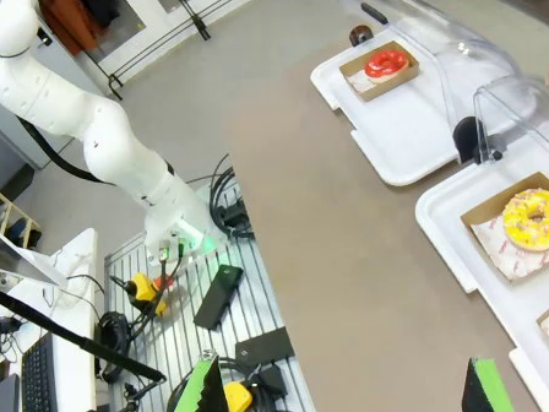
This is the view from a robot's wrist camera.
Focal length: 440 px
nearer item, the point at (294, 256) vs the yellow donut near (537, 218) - the yellow donut near (537, 218)
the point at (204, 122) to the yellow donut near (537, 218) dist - 264.5 centimetres
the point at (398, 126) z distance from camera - 78.9 centimetres
